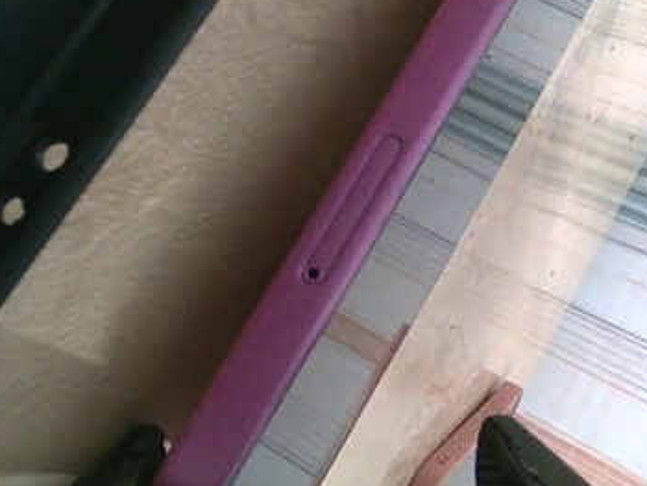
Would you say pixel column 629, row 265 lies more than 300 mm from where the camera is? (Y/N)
Y

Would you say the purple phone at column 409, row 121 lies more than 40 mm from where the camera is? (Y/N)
Y

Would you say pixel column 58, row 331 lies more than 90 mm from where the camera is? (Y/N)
N

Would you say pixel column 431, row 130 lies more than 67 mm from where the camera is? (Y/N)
Y

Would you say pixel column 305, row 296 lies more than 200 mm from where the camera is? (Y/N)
N

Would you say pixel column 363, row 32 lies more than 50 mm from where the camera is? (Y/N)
Y

